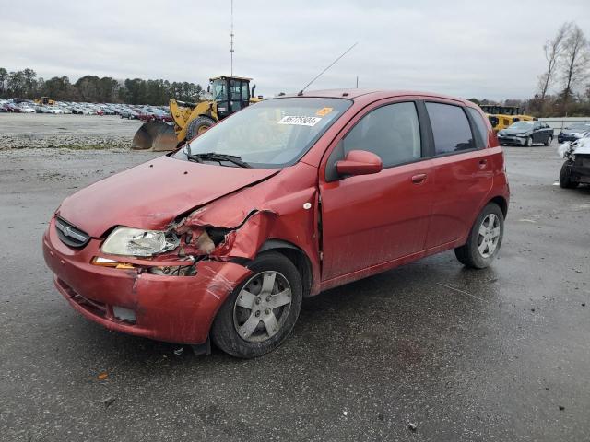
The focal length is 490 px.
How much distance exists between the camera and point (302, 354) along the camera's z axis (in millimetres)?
3227

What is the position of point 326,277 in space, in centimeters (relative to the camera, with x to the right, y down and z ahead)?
(23, 41, 350)

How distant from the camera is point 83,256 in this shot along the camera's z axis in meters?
2.86

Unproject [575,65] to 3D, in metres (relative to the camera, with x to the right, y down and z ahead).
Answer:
(34.20, -18.93, 59.38)

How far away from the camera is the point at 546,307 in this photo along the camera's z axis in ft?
13.7

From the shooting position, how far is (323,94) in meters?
4.22

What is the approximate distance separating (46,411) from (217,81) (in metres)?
18.7

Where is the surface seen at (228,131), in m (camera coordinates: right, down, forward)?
(-0.58, -0.78, 4.20)

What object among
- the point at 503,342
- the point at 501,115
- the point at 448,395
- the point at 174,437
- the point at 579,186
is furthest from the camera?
the point at 501,115

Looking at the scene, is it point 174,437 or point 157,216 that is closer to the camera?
point 174,437

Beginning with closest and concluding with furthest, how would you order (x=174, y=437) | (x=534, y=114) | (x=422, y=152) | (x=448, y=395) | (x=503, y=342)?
(x=174, y=437) < (x=448, y=395) < (x=503, y=342) < (x=422, y=152) < (x=534, y=114)

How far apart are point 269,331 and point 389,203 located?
136 centimetres

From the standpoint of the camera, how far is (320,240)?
3.34 metres

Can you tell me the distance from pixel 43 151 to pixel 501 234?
50.2 ft

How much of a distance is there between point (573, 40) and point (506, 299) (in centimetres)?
6704

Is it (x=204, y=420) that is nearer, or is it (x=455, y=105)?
(x=204, y=420)

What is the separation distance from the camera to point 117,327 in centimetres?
281

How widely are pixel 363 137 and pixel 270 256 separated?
130 cm

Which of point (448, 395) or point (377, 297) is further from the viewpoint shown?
point (377, 297)

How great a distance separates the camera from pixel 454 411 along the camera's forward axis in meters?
2.68

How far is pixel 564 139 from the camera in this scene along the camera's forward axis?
3300 cm

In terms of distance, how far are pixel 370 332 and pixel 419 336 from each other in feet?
1.18

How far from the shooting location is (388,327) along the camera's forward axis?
3686mm
